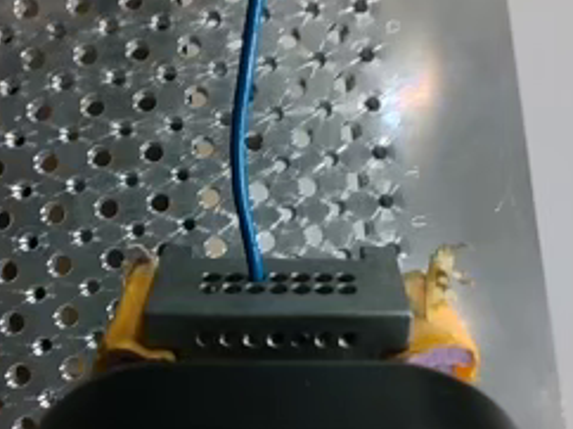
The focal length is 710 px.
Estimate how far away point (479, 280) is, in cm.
28.9
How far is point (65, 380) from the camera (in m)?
0.271
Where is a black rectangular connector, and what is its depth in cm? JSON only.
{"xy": [327, 306], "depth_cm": 11.4}
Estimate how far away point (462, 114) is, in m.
0.291
